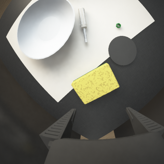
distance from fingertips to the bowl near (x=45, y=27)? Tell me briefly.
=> Close to 27.0 cm.
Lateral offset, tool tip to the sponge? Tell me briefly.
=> Around 0.6 cm left.
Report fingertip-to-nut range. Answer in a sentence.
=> That's about 22.8 cm.
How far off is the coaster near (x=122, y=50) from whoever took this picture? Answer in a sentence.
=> The camera is 23.1 cm from the coaster.
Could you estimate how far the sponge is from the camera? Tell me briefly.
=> Roughly 23.3 cm from the viewpoint.
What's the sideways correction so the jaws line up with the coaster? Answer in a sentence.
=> I'd say 7.0 cm right.
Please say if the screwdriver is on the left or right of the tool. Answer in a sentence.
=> It's left for the screwdriver.
